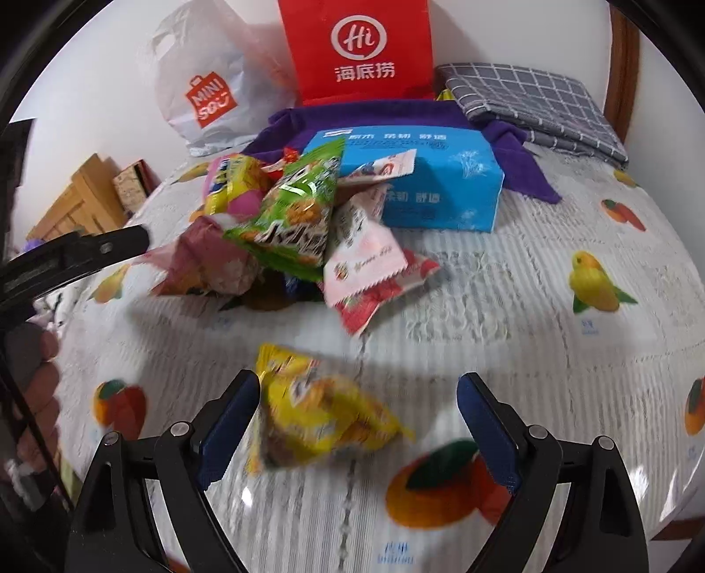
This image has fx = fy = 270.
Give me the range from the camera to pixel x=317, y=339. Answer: around 15.7 cm
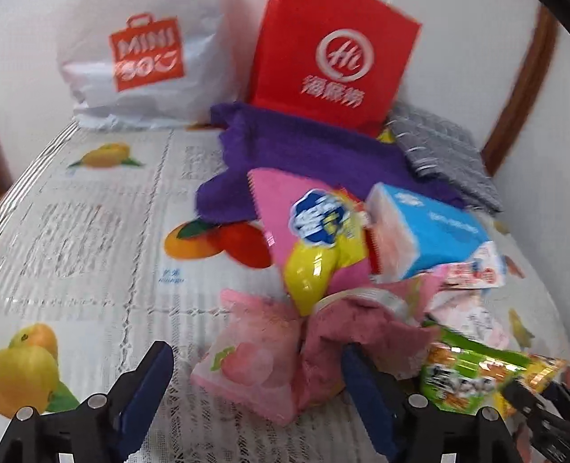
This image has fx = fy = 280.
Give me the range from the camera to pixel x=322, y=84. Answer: around 37.0 cm
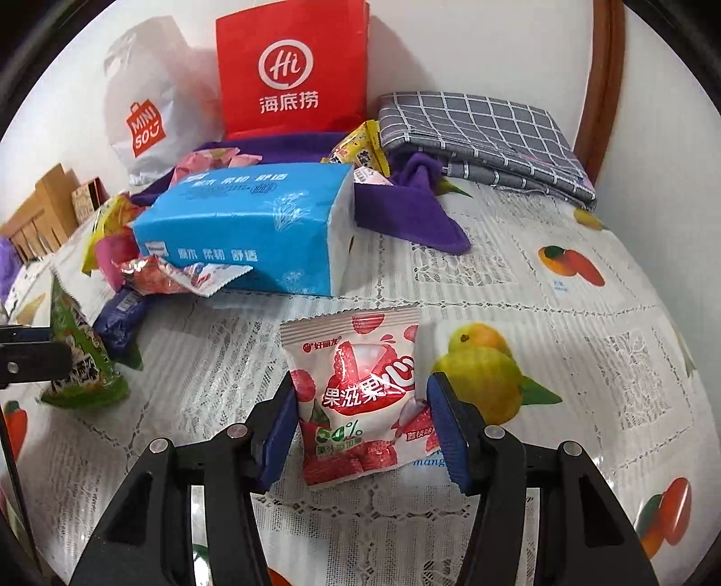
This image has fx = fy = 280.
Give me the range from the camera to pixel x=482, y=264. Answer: around 19.8 cm
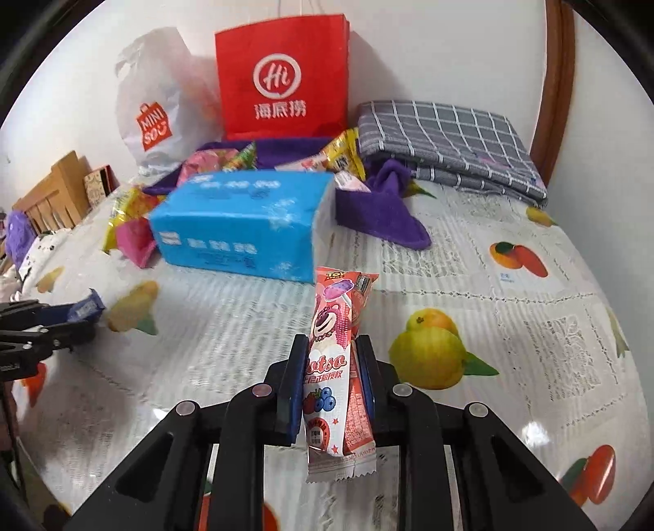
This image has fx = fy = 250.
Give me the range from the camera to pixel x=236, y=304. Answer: around 17.8 cm
